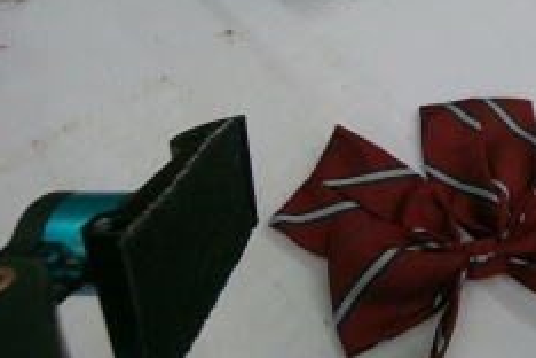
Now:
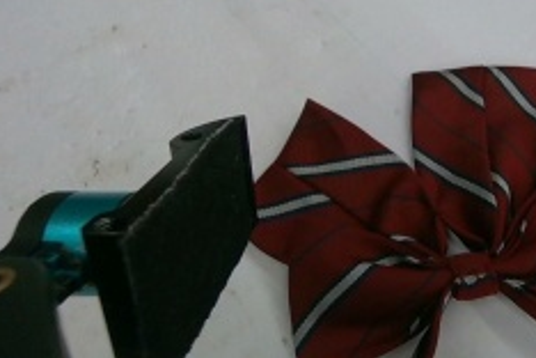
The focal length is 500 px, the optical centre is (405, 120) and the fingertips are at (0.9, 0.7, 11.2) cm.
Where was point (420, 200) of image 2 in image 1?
[434, 203]
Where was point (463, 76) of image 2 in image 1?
[463, 107]
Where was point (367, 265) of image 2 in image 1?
[395, 250]
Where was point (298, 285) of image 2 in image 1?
[336, 273]
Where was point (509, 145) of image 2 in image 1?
[504, 158]
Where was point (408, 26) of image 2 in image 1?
[414, 71]
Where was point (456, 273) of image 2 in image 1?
[470, 254]
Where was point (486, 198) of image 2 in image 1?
[490, 197]
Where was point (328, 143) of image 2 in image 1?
[354, 160]
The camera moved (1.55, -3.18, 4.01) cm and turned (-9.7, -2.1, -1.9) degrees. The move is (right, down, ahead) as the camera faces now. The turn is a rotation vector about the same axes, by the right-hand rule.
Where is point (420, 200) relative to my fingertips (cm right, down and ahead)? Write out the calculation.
Same point in image 1: (434, 203)
Lens distortion: small
Corrected for the turn = (434, 203) rotated by (9.7, 2.1, 1.9) degrees = (451, 119)
Disparity in y = 119 - 200 = -81 px
Pixels from centre = 119 - 120 = -1 px
Depth = (focal length * move down - pixels from centre * move ahead) / disparity = (500 * (-3.18) - (-1) * 4.01) / (-81) = (-1590 - (-4.01)) / (-81) = -1585.99 / (-81) = 19.6 cm
Right of the camera = (x - centre x) * depth / focal length = (420 - 405) * 19.6 / 500 = 0.6 cm
Down from the camera = (y - centre y) * depth / focal length = (200 - 120) * 19.6 / 500 = 3.1 cm
Offset = (right, down, depth) - fingertips = (0.6, 3.1, 19.6) - (0.9, 0.7, 11.2) = (-0.3, 2.4, 8.4) cm
Between the fingers? no
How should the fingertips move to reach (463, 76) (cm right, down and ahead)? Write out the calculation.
Same point in image 1: (463, 107)
Lens distortion: small
Corrected for the turn = (463, 107) rotated by (9.7, 2.1, 1.9) degrees = (485, 23)
Disparity in y = 23 - 76 = -53 px
Pixels from centre = 23 - 120 = -97 px
Depth = (focal length * move down - pixels from centre * move ahead) / disparity = (500 * (-3.18) - (-97) * 4.01) / (-53) = (-1590 - (-388.97)) / (-53) = -1201.03 / (-53) = 22.7 cm
Right of the camera = (x - centre x) * depth / focal length = (463 - 405) * 22.7 / 500 = 2.6 cm
Down from the camera = (y - centre y) * depth / focal length = (76 - 120) * 22.7 / 500 = -2.0 cm
Offset = (right, down, depth) - fingertips = (2.6, -2.0, 22.7) - (0.9, 0.7, 11.2) = (1.7, -2.7, 11.5) cm
Between the fingers? no
